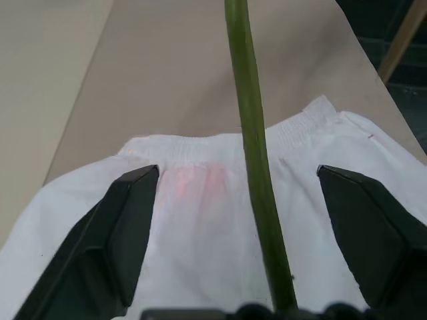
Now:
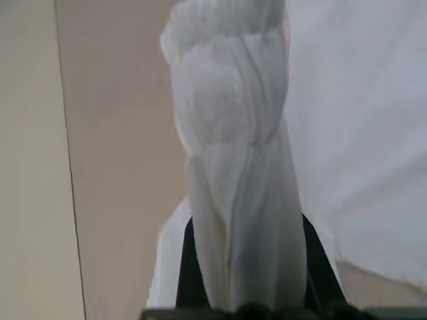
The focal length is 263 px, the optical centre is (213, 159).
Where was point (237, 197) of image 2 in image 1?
moved
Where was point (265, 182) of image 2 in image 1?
moved
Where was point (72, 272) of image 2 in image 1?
out of view
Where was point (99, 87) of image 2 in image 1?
[105, 126]
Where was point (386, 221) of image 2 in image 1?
out of view
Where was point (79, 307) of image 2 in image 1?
out of view
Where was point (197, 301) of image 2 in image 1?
on the gripper
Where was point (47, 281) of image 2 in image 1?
out of view
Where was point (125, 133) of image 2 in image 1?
hidden
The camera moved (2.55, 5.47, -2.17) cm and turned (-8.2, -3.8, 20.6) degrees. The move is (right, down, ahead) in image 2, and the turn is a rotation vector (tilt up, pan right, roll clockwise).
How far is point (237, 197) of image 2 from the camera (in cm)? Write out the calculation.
Match in image 1: it moved, so can't triangulate
Depth ≈ 8.3 cm
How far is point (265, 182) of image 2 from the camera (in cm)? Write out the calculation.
Match in image 1: it moved, so can't triangulate
Depth ≈ 9.5 cm
